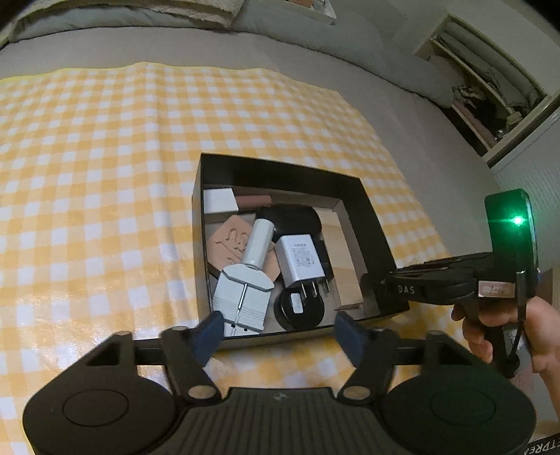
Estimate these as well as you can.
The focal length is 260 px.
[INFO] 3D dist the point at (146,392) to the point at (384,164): 22 inches
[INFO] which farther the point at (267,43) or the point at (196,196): the point at (267,43)
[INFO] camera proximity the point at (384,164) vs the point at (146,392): the point at (146,392)
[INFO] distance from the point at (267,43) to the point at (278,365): 33 inches
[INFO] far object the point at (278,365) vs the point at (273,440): the point at (278,365)
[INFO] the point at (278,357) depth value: 9 inches
